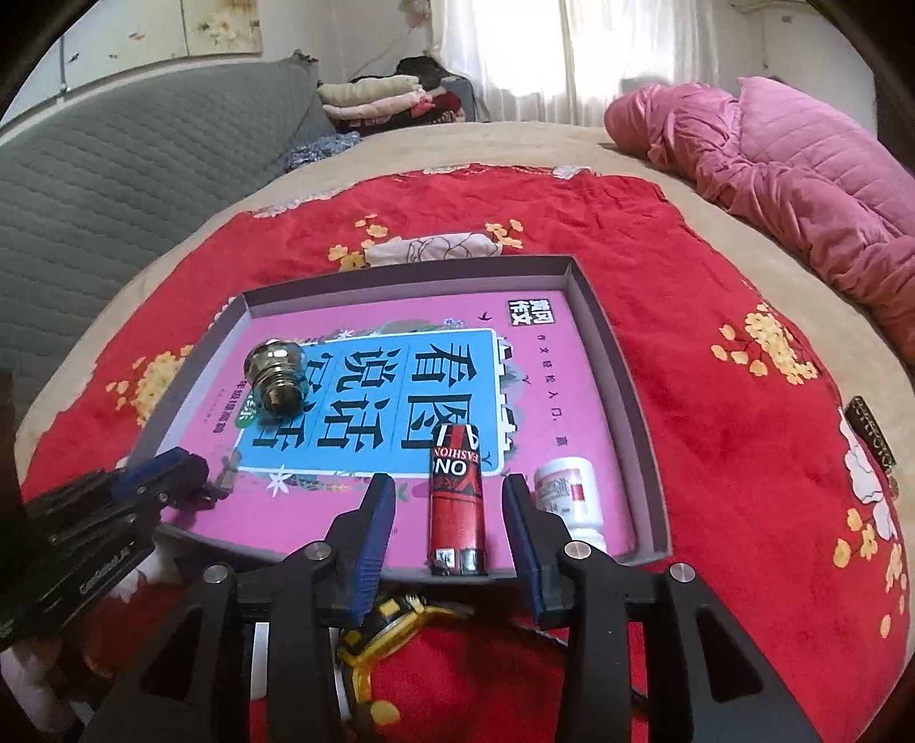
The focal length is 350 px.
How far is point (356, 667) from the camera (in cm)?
9.9
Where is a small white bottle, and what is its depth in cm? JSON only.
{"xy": [566, 491], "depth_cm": 12.7}
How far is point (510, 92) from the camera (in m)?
1.836
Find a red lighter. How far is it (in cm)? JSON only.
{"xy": [457, 503], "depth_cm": 14.6}
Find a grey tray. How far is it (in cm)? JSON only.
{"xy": [623, 411], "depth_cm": 16.0}
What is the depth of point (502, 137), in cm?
91.5
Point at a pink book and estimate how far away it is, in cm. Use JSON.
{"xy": [548, 354], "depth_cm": 21.7}
